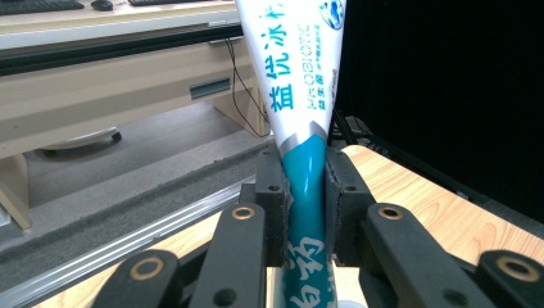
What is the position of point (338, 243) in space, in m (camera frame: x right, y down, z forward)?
(0.019, 0.026, 0.080)

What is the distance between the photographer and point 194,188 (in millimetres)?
1364

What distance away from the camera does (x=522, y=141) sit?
0.942 meters

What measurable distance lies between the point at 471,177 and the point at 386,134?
17.01 inches

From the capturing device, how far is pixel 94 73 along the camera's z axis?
1063 mm

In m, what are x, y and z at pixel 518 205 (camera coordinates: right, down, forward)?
(0.919, 0.193, 1.030)

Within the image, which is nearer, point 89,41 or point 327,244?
point 327,244

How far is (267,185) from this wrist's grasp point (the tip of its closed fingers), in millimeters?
34

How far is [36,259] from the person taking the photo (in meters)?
1.036

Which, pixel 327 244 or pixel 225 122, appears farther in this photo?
pixel 225 122

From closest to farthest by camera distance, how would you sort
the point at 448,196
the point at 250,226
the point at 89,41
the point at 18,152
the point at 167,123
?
the point at 250,226 < the point at 448,196 < the point at 89,41 < the point at 18,152 < the point at 167,123

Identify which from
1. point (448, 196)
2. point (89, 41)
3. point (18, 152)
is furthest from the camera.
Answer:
point (18, 152)

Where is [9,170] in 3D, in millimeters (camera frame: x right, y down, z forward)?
(-1186, 72, 1249)

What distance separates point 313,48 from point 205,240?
310 mm

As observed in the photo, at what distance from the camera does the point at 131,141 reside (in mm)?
1707

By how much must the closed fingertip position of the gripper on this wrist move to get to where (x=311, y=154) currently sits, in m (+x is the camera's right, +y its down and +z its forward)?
(0.003, -0.007, -0.021)

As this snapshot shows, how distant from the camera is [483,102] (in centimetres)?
100.0

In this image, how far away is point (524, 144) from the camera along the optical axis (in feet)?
3.084

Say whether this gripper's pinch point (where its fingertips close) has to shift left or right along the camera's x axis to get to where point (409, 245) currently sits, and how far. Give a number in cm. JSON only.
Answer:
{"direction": "right", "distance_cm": 2.0}

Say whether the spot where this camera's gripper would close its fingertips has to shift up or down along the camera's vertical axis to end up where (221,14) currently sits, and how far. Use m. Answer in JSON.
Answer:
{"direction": "up", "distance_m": 0.537}

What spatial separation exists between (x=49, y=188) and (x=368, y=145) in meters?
1.674

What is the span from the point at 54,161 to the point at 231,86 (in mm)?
1084

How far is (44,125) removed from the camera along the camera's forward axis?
1.038 m

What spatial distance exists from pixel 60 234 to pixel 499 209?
1.805 metres

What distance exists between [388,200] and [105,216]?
4.013 feet

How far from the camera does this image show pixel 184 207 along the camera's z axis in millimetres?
1258

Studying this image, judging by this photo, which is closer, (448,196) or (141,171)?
(448,196)
